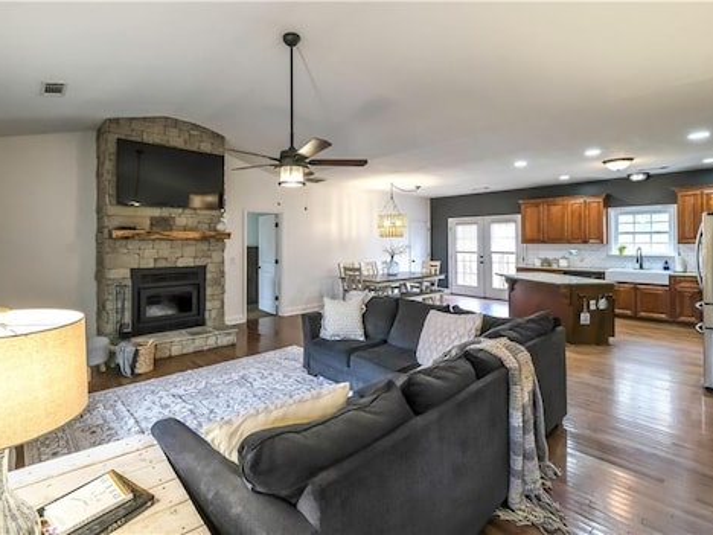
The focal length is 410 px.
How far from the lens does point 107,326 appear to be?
485cm

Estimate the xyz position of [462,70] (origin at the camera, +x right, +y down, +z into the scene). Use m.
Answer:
(0.84, -1.61, 3.52)

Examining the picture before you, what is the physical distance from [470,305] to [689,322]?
350 cm

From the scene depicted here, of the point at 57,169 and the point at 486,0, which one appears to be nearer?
the point at 486,0

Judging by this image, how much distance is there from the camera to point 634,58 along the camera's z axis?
10.8 ft

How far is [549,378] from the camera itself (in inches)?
119

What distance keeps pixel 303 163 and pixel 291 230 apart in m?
4.57

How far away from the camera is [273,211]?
759cm

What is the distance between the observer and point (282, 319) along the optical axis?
7375 mm

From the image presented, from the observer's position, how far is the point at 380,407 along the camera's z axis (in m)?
1.57

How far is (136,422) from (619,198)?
8.91 m

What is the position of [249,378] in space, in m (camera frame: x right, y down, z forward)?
(-1.12, 1.15, 4.16)

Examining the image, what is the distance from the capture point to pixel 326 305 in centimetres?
426

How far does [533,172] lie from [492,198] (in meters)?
2.52

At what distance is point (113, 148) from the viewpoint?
187 inches

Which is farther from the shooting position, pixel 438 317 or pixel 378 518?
pixel 438 317

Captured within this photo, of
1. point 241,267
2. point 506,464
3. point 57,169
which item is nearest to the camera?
point 506,464

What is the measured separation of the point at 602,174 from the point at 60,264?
890 cm

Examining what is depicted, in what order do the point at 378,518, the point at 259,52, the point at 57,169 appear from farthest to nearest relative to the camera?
1. the point at 57,169
2. the point at 259,52
3. the point at 378,518

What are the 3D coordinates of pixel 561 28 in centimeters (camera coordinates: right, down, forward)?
(132, -157, 289)

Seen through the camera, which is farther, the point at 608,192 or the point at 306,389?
the point at 608,192

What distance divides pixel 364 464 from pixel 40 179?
541 cm

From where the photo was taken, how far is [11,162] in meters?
4.48
